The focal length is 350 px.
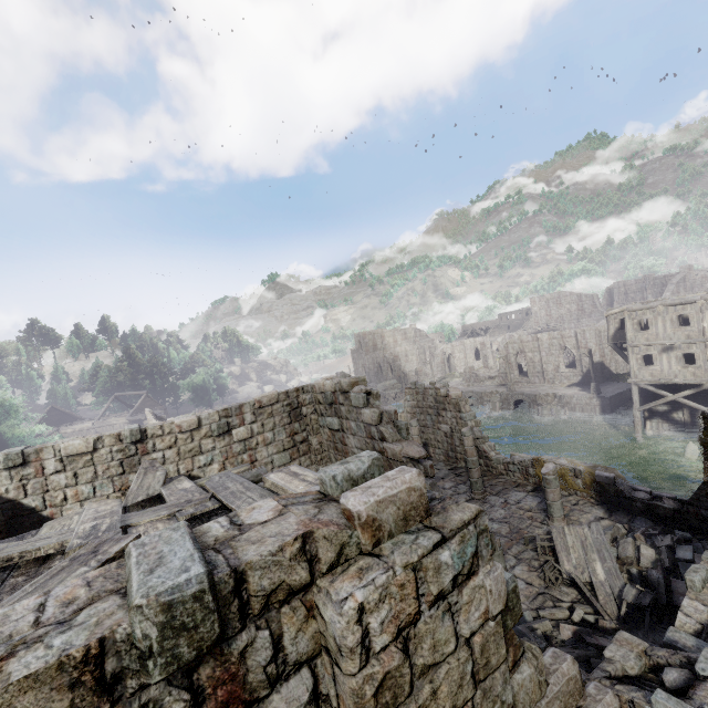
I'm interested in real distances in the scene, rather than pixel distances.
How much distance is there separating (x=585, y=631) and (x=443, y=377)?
61.7 m

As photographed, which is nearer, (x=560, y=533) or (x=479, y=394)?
(x=560, y=533)

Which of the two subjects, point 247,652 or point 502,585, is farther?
point 502,585

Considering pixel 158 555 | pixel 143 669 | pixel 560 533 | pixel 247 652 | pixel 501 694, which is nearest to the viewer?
pixel 143 669

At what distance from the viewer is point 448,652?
227 centimetres

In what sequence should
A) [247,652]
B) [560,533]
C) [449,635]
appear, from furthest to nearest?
1. [560,533]
2. [449,635]
3. [247,652]

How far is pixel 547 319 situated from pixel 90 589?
244 feet

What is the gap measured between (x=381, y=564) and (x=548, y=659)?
294 cm

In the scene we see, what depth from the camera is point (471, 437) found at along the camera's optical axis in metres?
16.4

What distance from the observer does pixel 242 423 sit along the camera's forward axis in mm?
11469

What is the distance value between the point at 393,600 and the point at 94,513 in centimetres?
726

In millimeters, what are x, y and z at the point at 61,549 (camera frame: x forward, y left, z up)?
(5488, 4536, -3027)

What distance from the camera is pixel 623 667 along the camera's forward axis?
5539mm

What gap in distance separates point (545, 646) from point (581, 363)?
42466 millimetres

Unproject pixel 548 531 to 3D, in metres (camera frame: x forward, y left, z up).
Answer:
(13.18, -7.23, -6.61)

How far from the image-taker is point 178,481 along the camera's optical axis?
27.9ft

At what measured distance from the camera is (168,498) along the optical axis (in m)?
7.02

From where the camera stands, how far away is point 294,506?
8.29 feet

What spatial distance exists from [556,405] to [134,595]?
44.5 m

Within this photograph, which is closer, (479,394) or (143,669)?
(143,669)

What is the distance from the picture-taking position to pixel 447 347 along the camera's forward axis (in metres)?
72.3

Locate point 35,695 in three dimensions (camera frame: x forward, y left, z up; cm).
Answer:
(145, 130, -139)

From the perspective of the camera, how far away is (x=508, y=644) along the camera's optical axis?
121 inches
